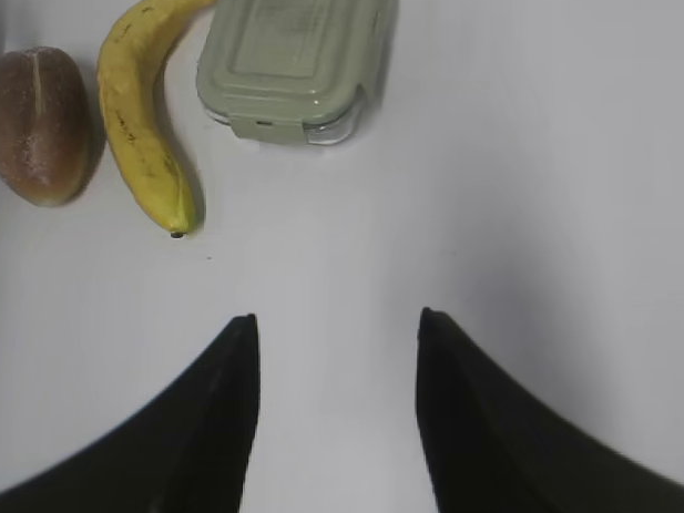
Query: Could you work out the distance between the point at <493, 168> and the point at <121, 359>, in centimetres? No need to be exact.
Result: 26 centimetres
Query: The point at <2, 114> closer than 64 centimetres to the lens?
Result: yes
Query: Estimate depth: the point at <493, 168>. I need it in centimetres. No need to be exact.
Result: 34 centimetres
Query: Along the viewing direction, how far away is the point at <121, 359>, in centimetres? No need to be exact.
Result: 34 centimetres
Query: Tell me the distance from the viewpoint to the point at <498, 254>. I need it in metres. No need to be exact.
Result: 0.33 metres
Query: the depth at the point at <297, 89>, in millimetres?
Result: 309 millimetres
